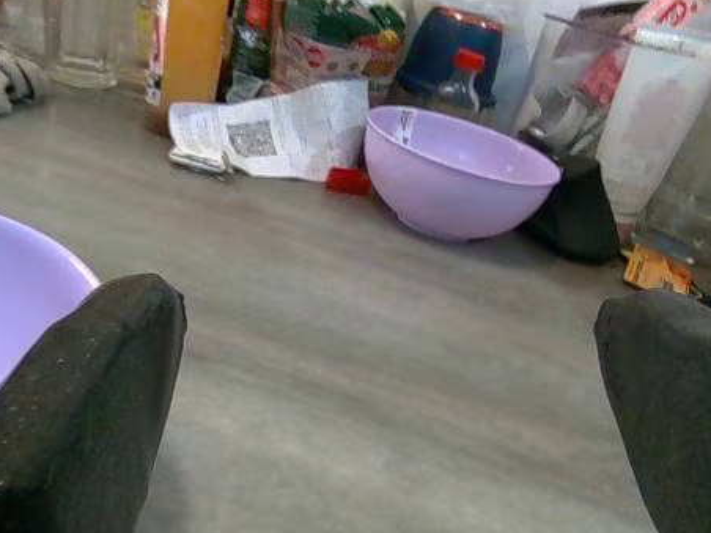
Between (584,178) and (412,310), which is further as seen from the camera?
(584,178)

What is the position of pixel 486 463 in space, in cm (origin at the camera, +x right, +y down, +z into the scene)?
(5.3, 7.9, 26.0)

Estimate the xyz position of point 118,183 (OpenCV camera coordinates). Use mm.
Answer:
(-155, -54, 408)

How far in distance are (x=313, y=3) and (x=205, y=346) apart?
1.039 feet

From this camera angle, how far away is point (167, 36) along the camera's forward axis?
47.4cm

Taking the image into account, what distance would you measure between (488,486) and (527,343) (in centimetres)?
12.8

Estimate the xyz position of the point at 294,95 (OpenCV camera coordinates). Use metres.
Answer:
(-0.050, -0.138, 0.514)

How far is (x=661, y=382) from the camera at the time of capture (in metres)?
0.085

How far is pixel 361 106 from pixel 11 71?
26.8 cm

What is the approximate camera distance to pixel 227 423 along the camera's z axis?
240mm

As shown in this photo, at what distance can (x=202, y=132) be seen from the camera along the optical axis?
0.493m

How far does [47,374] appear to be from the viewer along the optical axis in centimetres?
6.5

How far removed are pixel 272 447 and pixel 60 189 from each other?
0.768ft

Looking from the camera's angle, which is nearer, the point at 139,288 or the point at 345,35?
the point at 139,288

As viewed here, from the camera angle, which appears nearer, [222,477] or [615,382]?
[615,382]

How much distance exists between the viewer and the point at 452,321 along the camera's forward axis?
14.19 inches

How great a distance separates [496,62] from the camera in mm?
557

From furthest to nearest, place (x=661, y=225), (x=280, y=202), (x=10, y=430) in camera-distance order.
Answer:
1. (x=661, y=225)
2. (x=280, y=202)
3. (x=10, y=430)

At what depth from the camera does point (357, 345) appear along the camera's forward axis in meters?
0.313

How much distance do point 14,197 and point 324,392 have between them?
21.8 cm

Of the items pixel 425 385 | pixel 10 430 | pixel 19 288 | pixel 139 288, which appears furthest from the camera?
pixel 425 385

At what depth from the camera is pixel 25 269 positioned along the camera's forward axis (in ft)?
0.634

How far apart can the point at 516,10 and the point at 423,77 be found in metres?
0.102
